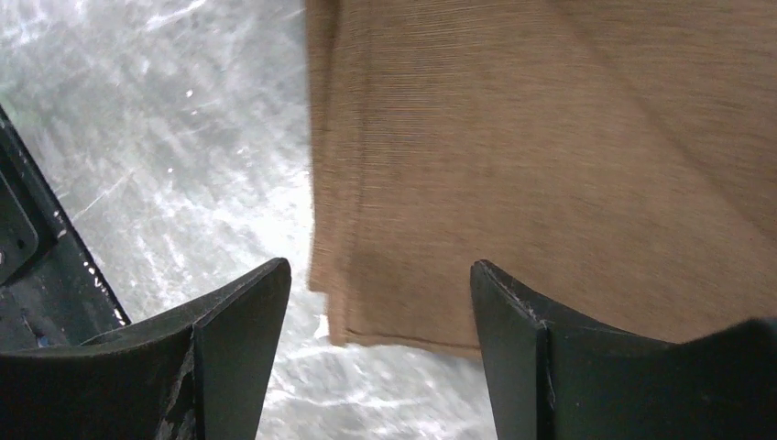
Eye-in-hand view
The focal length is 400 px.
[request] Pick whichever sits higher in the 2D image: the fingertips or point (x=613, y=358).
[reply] The fingertips.
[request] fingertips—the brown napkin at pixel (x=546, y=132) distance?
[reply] 89mm.
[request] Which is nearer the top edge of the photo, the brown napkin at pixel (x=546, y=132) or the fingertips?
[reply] The brown napkin at pixel (x=546, y=132).
